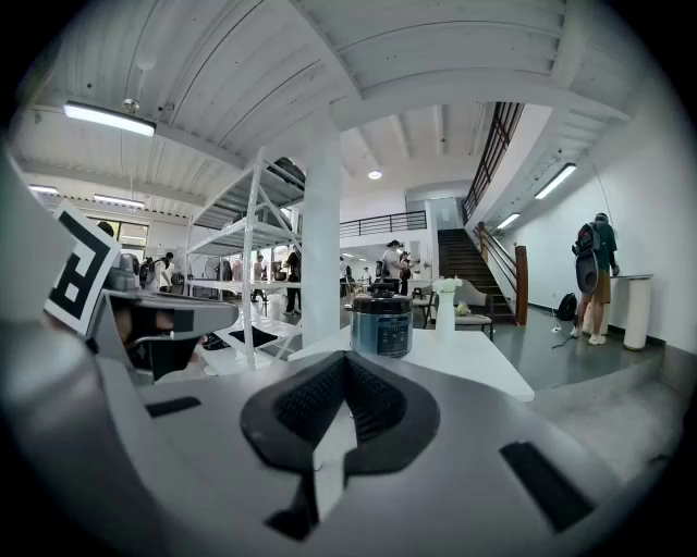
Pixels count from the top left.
The camera depth at the spot at pixel [456, 141] is 4.5 metres.
Of the spot at pixel [255, 214] and the spot at pixel [354, 189], the camera is closer to the spot at pixel [255, 214].
Comparing how far the spot at pixel [244, 367] and the spot at pixel [442, 263] are from the camera, the farther is the spot at pixel [442, 263].
The distance from the camera to the spot at pixel [399, 133] is 4.7 metres.
The depth of the spot at pixel [308, 263] is 1.2 metres.
In the real scene, the spot at pixel [354, 189] and the spot at pixel [456, 141] are separated by 4.7 metres, point to point.
In the real scene, the spot at pixel [244, 367] and the spot at pixel [399, 133] are separated by 7.4 metres, point to point.
